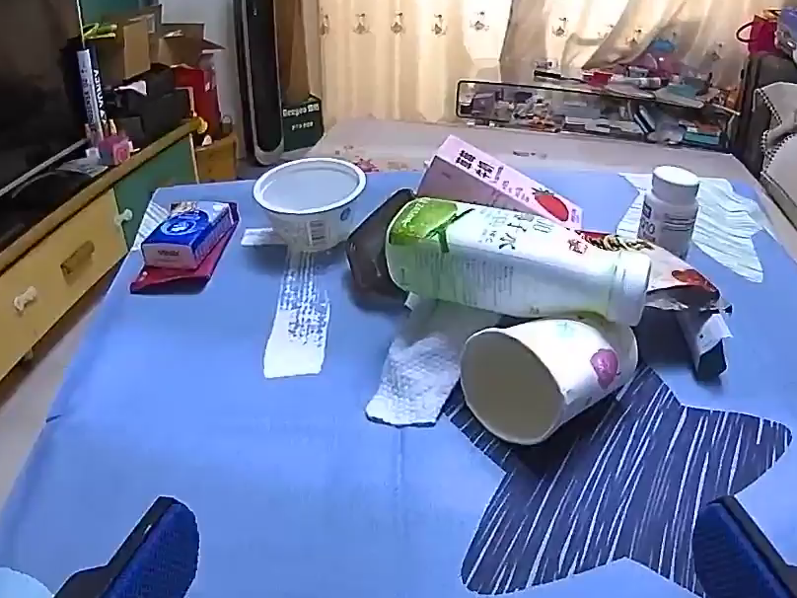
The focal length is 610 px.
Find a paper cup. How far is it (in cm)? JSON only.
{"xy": [546, 377], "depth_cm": 30.0}
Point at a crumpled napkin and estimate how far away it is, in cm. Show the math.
Location: (413, 372)
Edges: (389, 347), (458, 379)
Span in the image = √((458 − 389)² + (379 − 347)²) = 76 px
True span ≈ 4.6 cm
Depth = focal length × true span ÷ span in the image = 610 × 4.6 ÷ 76 = 36.9 cm
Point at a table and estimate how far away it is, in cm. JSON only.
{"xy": [295, 579], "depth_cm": 26.5}
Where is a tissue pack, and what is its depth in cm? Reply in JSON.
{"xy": [191, 239], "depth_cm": 46.9}
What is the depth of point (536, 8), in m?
2.616
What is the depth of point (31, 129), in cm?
156.1
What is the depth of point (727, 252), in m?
0.522
